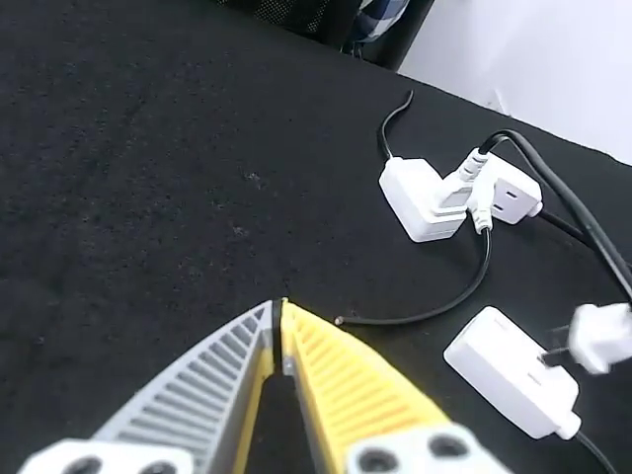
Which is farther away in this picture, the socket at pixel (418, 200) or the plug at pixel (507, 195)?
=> the plug
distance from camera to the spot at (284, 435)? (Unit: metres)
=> 0.155m
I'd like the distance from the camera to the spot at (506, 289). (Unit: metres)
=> 0.243m
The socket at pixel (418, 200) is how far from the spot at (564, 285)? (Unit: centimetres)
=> 10.7cm
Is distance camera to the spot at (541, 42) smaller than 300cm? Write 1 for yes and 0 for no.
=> 1
